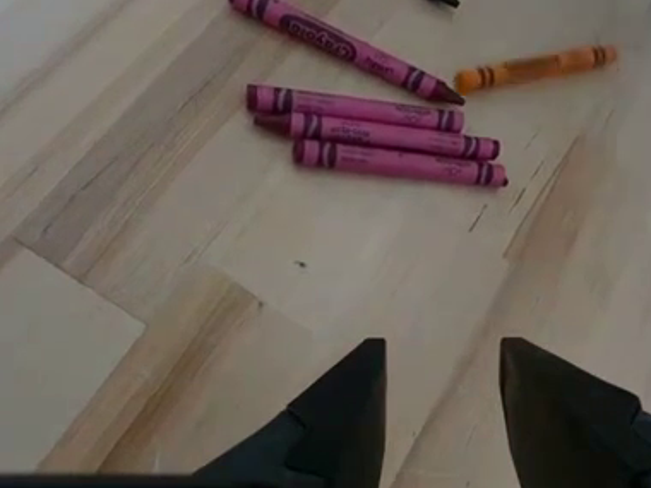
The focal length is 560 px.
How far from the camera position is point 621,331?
21.1cm

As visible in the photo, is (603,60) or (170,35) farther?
(603,60)

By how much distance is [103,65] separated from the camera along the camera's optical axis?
0.628 ft

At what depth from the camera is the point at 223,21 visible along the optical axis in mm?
205

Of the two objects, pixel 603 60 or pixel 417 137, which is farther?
pixel 603 60

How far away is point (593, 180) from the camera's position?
0.225 meters

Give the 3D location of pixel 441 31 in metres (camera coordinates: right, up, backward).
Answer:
(0.048, 0.086, -0.225)

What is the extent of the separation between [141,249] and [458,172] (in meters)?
0.112

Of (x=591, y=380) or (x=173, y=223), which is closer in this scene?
(x=591, y=380)

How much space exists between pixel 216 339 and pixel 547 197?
139 millimetres

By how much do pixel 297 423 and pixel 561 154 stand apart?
0.195m

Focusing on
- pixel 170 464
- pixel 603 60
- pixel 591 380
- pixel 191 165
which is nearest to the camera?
pixel 591 380

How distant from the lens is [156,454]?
0.545ft

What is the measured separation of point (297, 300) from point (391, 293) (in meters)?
0.033

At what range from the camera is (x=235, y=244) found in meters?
0.186

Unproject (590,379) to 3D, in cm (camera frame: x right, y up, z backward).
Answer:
(4.1, -2.1, -8.1)

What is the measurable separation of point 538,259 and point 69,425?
0.168 meters

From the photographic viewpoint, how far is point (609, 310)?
0.695ft

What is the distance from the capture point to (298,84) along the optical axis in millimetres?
205

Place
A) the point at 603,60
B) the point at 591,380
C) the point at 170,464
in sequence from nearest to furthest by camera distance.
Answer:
the point at 591,380, the point at 170,464, the point at 603,60

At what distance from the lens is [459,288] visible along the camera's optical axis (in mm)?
200

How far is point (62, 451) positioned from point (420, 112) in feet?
0.517

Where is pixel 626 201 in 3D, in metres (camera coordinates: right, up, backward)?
(0.131, 0.019, -0.227)
